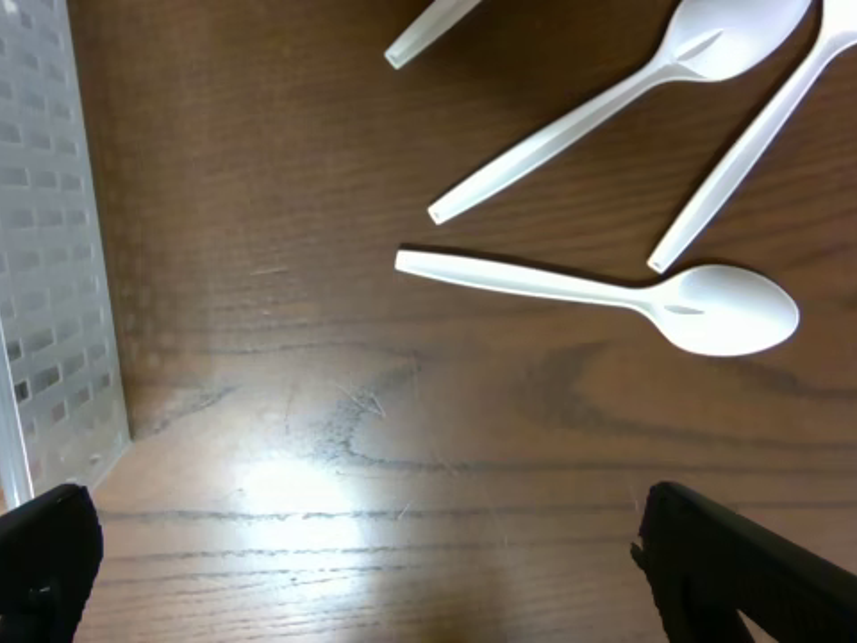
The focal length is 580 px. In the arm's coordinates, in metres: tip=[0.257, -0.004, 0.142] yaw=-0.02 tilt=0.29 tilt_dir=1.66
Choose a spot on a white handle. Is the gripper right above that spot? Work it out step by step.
White handle: pixel (465, 270)
Where the gripper would land: (373, 348)
Offset right in the picture ≈ 0.037 m
Offset up in the picture ≈ 0.034 m
Picture right, in the arm's axes = (cos(yaw), sin(yaw)) = (cos(-0.02), sin(-0.02)) = (1.000, -0.020)
Picture up, in the arm's axes = (-sin(yaw), cos(yaw)) = (0.020, 1.000)
Move = offset right × picture right + offset up × picture up = 0.037 × (1.000, -0.020) + 0.034 × (0.020, 1.000) = (0.038, 0.033) m
New position = tip + move = (0.257, -0.004) + (0.038, 0.033) = (0.295, 0.029) m
Distance to move = √(0.038² + 0.033²) = 0.050 m
Lined up (within 0.02 m)? 0.050 ≥ 0.02, so no
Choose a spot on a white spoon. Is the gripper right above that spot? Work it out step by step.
White spoon: pixel (841, 34)
Where the gripper would land: (373, 348)
Offset right in the picture ≈ 0.175 m
Offset up in the picture ≈ 0.124 m
Picture right, in the arm's axes = (cos(yaw), sin(yaw)) = (cos(-0.02), sin(-0.02)) = (1.000, -0.020)
Picture up, in the arm's axes = (-sin(yaw), cos(yaw)) = (0.020, 1.000)
Move = offset right × picture right + offset up × picture up = 0.175 × (1.000, -0.020) + 0.124 × (0.020, 1.000) = (0.177, 0.120) m
New position = tip + move = (0.257, -0.004) + (0.177, 0.120) = (0.434, 0.116) m
Distance to move = √(0.177² + 0.120²) = 0.214 m
Lined up (within 0.02 m)? 0.214 ≥ 0.02, so no
